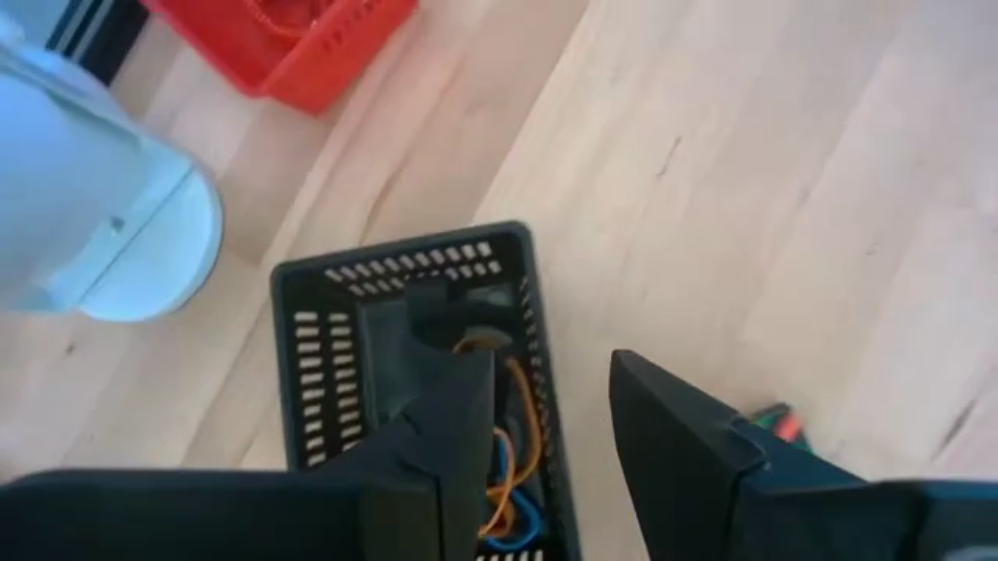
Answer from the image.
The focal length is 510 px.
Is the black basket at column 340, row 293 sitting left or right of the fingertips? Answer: left
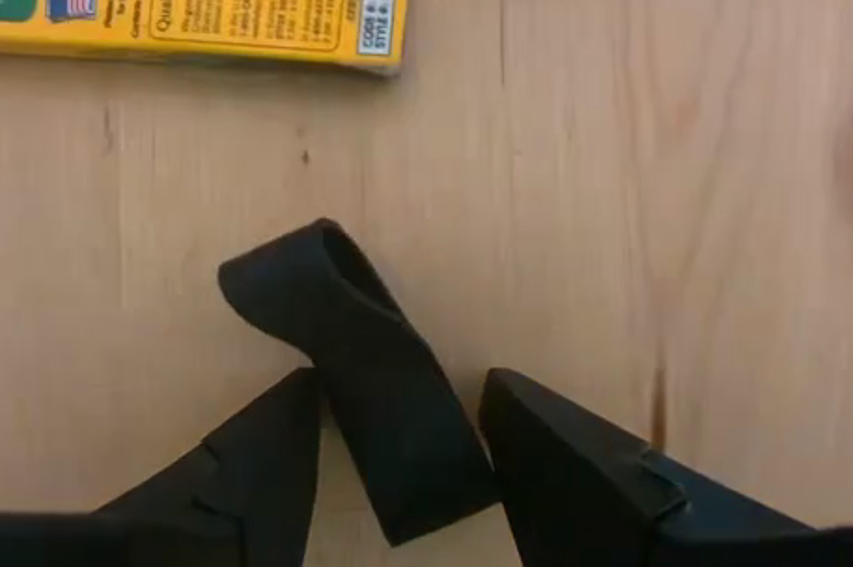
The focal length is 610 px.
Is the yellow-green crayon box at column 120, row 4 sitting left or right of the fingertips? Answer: left
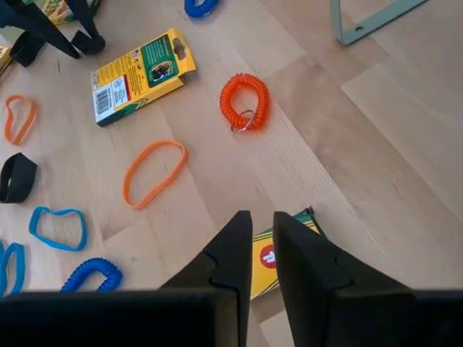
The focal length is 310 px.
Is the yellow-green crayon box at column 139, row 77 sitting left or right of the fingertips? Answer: left
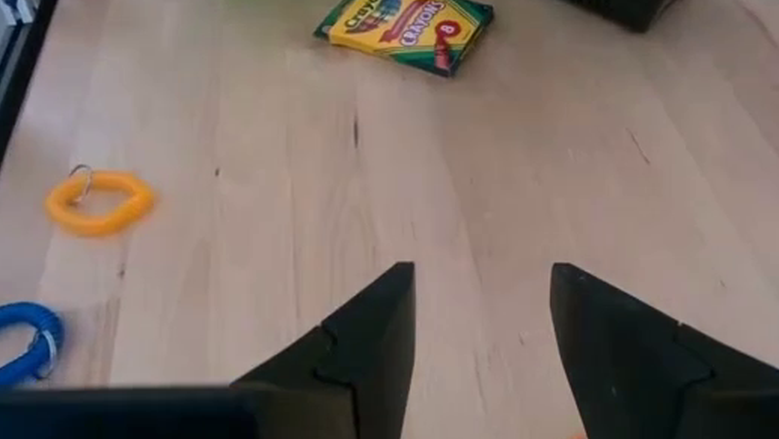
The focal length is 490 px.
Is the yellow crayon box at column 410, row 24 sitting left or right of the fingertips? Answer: left
